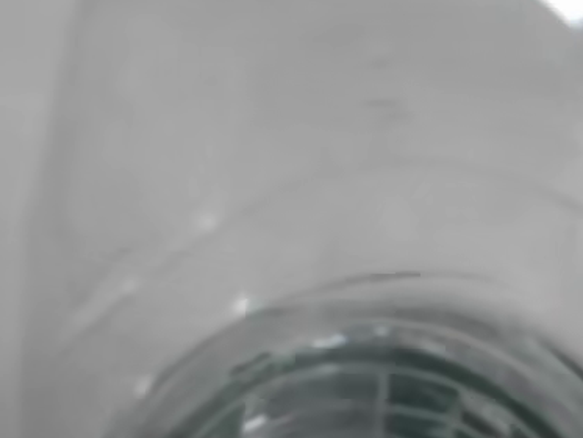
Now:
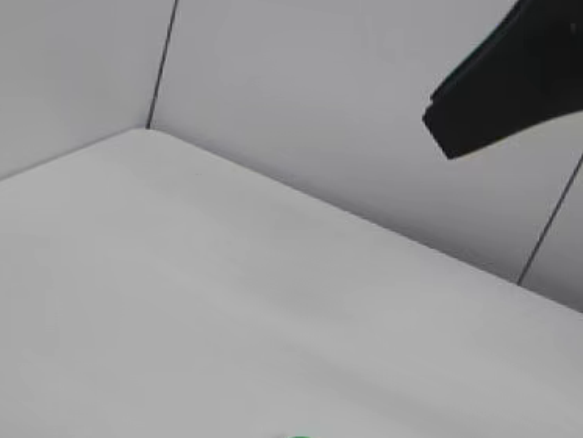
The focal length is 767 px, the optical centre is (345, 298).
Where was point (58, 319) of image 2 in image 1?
[49, 61]
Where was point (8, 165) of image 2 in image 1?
out of view
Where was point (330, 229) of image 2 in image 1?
out of view
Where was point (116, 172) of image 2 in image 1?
out of view
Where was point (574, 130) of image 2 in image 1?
out of view
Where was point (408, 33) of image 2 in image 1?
out of view
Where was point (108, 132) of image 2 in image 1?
out of view
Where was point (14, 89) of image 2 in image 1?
out of view
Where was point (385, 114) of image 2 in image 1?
out of view
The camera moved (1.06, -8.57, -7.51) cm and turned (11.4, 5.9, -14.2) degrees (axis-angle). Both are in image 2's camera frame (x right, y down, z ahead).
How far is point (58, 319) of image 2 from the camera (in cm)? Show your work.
Same point in image 1: (49, 61)
Lens distortion: small
With the camera's turn undone = (49, 61) rotated by (-11.4, -5.9, 14.2) degrees = (22, 139)
Shift in y = 139 - 319 = -180 px
Pixels from centre = 139 - 298 = -159 px
Depth = (focal length × move down - pixels from centre × move ahead) / shift = (767 × (-8.57) - (-159) × (-7.51)) / (-180) = (-6573.19 - 1194.09) / (-180) = -7767.28 / (-180) = 43.2 cm
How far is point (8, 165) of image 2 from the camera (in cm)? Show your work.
Same point in image 1: out of view, so can't triangulate
Depth ≈ 55.5 cm
